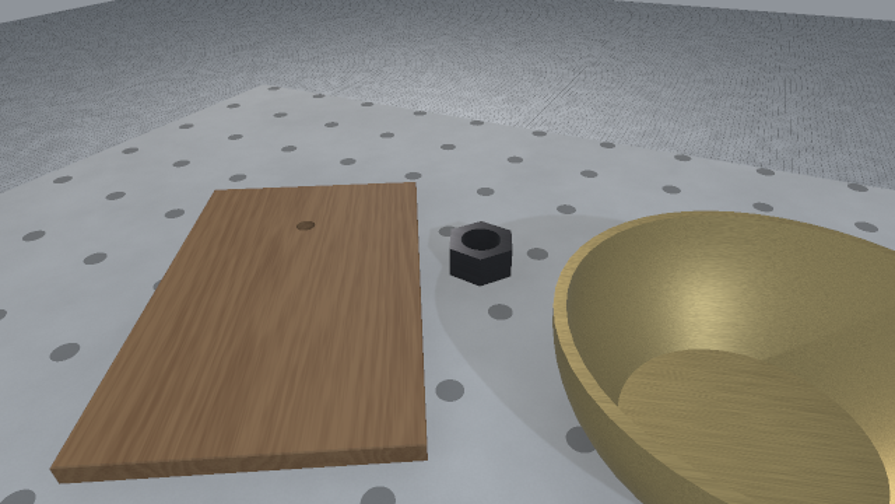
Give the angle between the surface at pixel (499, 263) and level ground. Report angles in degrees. 90
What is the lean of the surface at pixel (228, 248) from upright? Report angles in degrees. 90
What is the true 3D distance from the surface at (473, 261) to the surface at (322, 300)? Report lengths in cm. 7.6
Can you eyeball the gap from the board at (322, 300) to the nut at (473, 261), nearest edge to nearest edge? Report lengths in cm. 1.5
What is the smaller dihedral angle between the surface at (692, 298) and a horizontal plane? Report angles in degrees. 58
